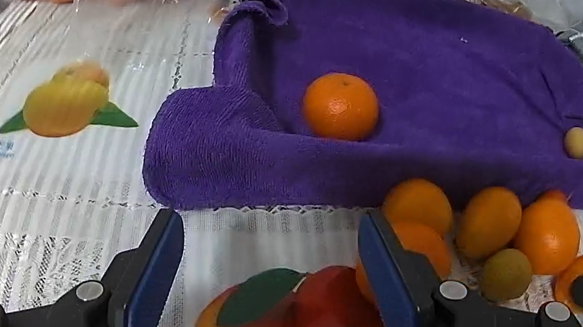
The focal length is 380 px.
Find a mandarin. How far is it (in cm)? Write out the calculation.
Location: (340, 106)
Endpoints: (302, 102), (378, 110)
Size in the image = sqrt((378 - 302)^2 + (110 - 102)^2) = 76 px
Real size: about 4.1 cm
Distance from the camera = focal length * real size / size in the image = 380 * 4.1 / 76 = 20.5 cm
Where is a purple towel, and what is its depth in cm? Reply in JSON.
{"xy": [429, 76], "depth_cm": 26.7}
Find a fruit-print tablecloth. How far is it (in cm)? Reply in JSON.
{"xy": [44, 224], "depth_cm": 14.7}
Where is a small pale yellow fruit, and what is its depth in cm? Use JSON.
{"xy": [577, 142], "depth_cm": 21.7}
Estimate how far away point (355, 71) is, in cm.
25.7
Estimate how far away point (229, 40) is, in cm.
20.9
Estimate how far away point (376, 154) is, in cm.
16.2
